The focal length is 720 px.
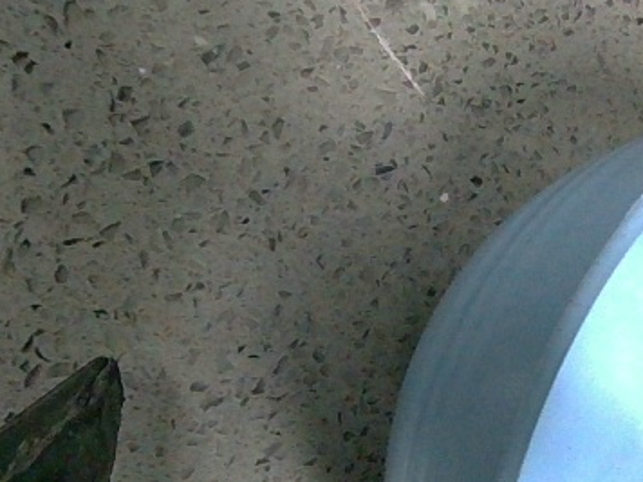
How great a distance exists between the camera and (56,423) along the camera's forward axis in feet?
0.276

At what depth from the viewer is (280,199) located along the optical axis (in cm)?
12.7

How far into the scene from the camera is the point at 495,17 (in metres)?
0.148

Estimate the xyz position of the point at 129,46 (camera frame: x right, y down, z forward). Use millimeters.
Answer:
(-30, -30, 113)

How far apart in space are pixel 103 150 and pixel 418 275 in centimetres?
6.4

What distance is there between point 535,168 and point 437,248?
1.23 inches

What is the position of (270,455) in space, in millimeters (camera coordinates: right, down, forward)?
(-9, 39, 129)

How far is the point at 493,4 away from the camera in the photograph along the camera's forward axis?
0.147m

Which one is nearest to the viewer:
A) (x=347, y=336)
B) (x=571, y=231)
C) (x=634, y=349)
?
(x=571, y=231)

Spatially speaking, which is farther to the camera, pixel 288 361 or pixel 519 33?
pixel 519 33

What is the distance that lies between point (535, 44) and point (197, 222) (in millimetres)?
84

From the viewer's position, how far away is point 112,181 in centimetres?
11.3

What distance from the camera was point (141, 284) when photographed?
116 millimetres

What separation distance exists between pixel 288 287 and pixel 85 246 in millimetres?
36

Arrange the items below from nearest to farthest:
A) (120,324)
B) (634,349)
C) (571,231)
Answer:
(571,231), (120,324), (634,349)

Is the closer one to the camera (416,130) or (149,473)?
(149,473)

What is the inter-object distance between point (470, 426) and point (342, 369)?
0.048 m

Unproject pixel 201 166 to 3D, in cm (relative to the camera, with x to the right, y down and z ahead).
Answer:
(-2.0, -1.2, 12.0)

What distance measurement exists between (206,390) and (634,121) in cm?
11.9

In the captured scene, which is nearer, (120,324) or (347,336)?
(120,324)

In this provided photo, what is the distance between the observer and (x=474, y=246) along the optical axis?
0.149 m

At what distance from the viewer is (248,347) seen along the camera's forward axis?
0.413 ft

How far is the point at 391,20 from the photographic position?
0.135m
